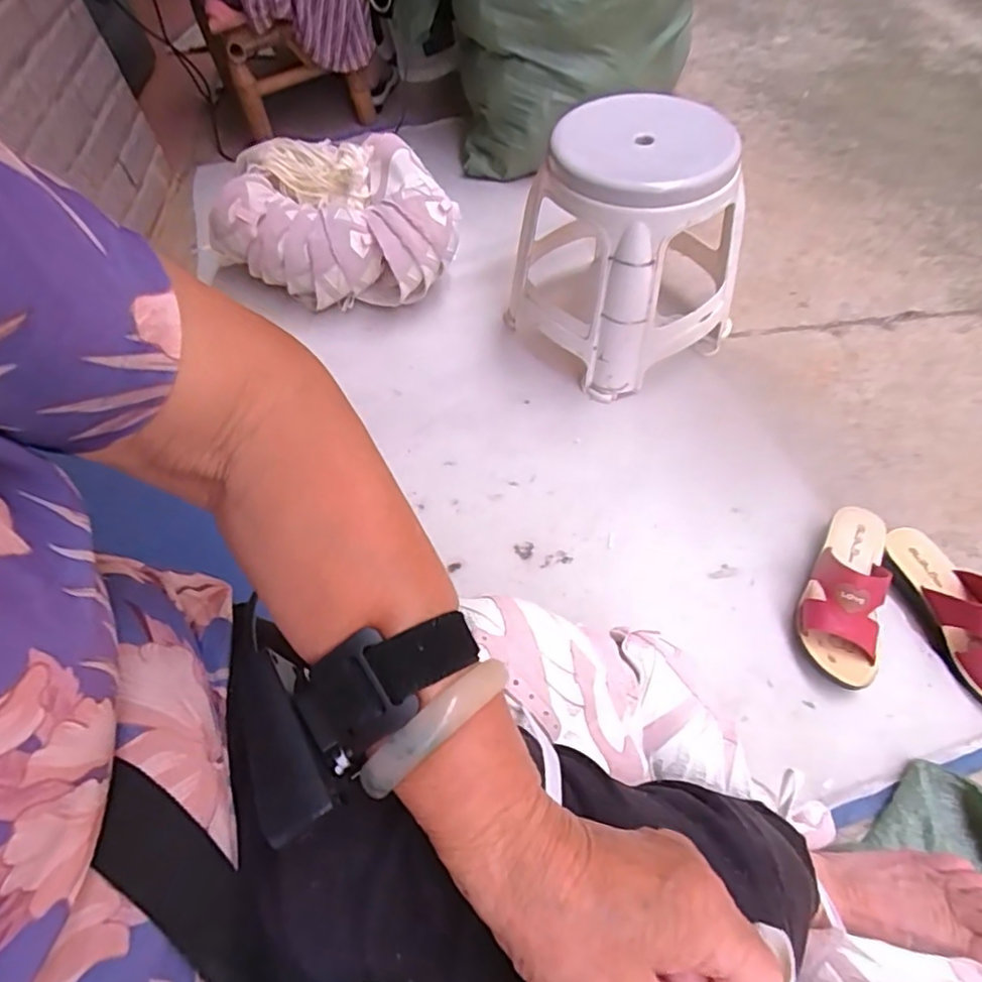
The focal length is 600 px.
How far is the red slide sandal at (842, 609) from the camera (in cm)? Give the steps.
Endpoints: (860, 508), (832, 680)
Physical size ≈ 20.6 cm
Apparent size = √((860 − 832)² + (680 − 508)²) = 174 px
Distance from the camera = focal length × physical size ÷ apparent size = 600 × 20.6 ÷ 174 = 71.0 cm
